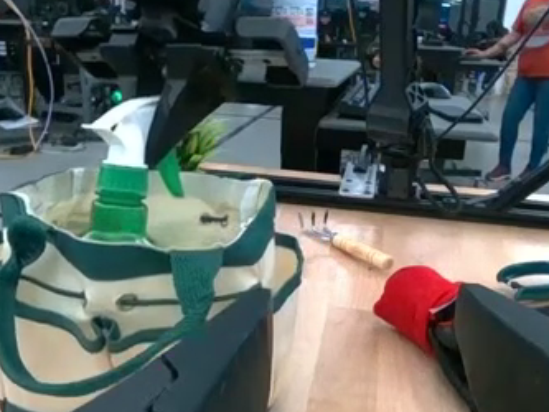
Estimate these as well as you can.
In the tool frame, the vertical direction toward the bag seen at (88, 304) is down.
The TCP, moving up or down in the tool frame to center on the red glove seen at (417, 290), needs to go 15.4 cm down.
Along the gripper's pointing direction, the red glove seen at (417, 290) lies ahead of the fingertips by 29.2 cm.
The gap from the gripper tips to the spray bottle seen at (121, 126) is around 25.0 cm.
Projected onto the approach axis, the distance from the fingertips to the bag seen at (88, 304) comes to 9.5 cm.
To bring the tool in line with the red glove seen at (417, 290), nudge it right.
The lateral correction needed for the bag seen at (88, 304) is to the left.
